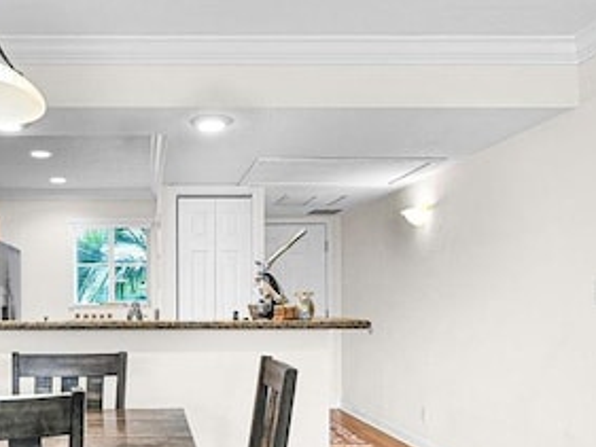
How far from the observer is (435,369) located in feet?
17.3

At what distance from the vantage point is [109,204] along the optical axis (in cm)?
708

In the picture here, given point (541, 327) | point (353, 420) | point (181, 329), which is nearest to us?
point (181, 329)

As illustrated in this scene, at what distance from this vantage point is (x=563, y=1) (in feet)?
11.0

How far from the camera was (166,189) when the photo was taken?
18.7ft

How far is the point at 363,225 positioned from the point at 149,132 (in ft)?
11.8

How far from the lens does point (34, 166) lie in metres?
5.66

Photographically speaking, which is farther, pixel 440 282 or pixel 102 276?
pixel 102 276

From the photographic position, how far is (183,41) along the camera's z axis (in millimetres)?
3358

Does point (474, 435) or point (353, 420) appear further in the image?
point (353, 420)

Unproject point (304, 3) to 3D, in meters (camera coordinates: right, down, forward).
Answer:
(0.00, -0.91, 3.11)

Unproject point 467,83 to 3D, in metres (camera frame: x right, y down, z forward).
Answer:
(0.78, -0.66, 3.72)

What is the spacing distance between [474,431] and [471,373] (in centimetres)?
37

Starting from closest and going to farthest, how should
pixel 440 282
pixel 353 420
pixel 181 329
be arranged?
pixel 181 329 < pixel 440 282 < pixel 353 420

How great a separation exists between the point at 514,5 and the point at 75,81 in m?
1.96

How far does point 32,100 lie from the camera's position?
2.04 metres

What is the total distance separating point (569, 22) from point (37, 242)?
5200 mm

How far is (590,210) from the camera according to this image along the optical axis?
3.70 metres

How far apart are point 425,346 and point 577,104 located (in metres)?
2.28

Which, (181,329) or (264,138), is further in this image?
(264,138)

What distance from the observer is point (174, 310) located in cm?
556

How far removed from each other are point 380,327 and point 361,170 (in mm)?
1757

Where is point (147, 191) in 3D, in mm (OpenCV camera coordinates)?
(-1559, -329, 7002)
